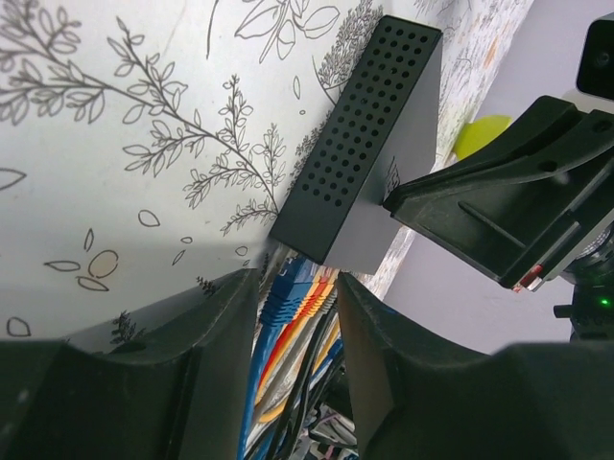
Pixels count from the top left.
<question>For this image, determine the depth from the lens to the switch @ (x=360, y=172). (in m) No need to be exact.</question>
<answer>0.14 metres.</answer>
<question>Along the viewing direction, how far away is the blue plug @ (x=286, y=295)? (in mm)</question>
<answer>153 millimetres.</answer>
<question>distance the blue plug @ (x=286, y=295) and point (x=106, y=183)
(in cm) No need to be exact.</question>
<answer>9 centimetres.</answer>
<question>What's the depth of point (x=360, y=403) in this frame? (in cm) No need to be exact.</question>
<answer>9 centimetres.</answer>
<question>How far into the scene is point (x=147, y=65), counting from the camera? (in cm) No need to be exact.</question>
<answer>7 centimetres.</answer>
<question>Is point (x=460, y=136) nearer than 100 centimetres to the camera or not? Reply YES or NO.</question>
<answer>YES.</answer>
